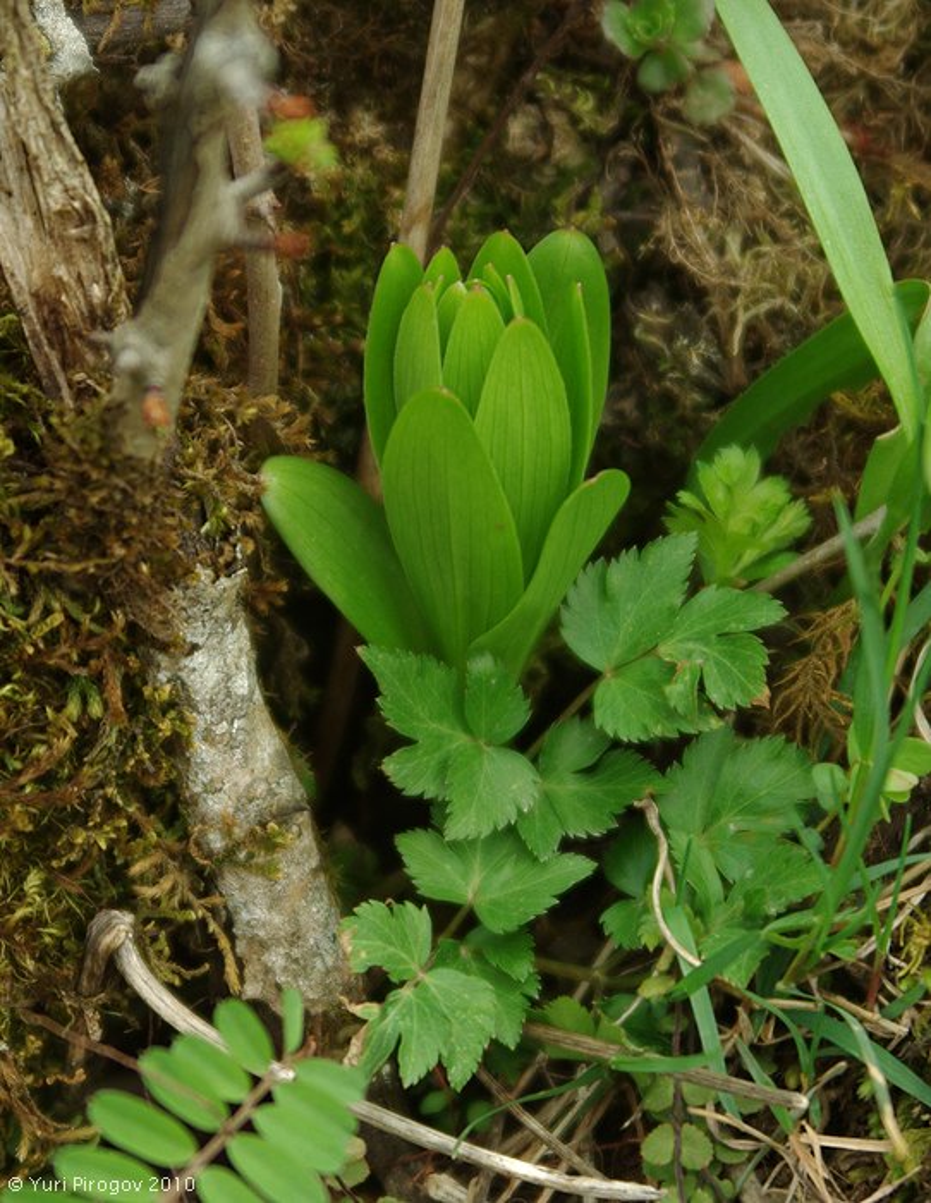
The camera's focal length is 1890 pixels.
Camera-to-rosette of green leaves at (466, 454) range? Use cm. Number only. 47.8
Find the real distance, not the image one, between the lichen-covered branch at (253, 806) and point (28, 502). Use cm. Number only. 10.9
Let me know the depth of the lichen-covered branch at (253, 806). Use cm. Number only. 52.9
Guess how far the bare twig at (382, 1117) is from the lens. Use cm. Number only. 50.2
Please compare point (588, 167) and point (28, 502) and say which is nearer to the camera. point (28, 502)
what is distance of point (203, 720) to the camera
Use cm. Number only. 51.3
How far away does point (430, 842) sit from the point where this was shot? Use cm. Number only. 52.0
